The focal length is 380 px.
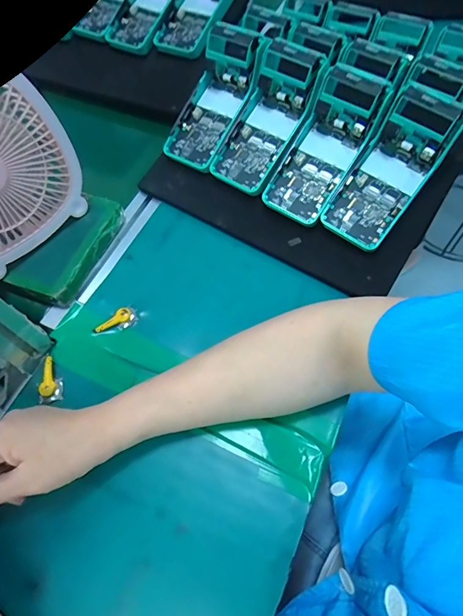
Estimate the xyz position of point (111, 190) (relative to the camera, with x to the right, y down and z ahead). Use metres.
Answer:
(-0.254, -0.249, 0.812)

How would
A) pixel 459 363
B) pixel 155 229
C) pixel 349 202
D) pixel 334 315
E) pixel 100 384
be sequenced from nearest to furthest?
pixel 459 363, pixel 334 315, pixel 100 384, pixel 349 202, pixel 155 229

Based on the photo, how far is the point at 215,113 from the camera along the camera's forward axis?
20.28 inches

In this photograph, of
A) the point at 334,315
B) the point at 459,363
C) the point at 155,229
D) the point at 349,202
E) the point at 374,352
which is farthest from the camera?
the point at 155,229

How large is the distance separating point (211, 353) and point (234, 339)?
2.4 cm

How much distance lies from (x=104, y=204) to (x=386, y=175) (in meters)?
0.345

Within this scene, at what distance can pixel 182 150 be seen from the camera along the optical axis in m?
0.514

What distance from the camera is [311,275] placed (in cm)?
44.5

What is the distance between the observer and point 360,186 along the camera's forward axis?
45.1 cm

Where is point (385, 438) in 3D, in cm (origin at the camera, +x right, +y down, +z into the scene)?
(19.5, 16.6, 48.6)

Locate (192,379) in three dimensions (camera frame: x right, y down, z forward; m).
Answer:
(-0.035, 0.064, 0.344)

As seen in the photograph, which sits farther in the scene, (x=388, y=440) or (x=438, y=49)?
(x=438, y=49)

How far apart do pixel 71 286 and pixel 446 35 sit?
0.654 meters

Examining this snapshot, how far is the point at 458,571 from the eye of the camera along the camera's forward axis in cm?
22.5

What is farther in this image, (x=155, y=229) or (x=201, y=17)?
(x=201, y=17)

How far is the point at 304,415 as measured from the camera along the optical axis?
375 millimetres

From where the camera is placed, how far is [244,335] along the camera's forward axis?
34.2cm

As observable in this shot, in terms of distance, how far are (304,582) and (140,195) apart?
522 millimetres

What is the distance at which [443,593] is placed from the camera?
0.226m

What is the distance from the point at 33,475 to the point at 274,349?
0.215 m

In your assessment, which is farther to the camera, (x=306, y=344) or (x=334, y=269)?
(x=334, y=269)

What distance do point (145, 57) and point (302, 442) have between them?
1.998 feet

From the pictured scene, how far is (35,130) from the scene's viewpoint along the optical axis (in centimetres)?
39.7
